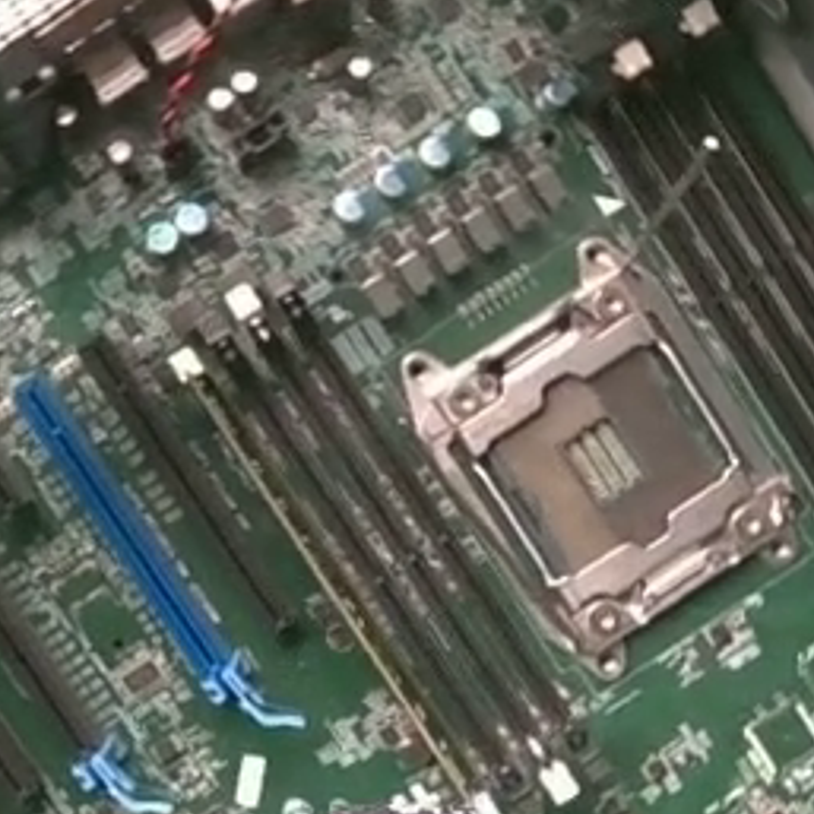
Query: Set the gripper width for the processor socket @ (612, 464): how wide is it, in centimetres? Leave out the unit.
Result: 7.5
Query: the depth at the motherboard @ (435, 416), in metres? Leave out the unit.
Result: 0.332
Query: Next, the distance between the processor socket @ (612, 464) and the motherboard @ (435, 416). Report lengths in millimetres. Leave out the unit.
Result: 50
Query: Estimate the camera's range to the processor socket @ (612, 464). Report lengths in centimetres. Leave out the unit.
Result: 33.5
